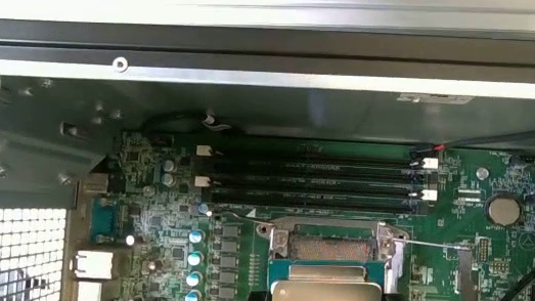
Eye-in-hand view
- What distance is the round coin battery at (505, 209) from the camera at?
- 272 millimetres.
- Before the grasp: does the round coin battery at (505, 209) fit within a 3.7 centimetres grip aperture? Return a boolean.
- True
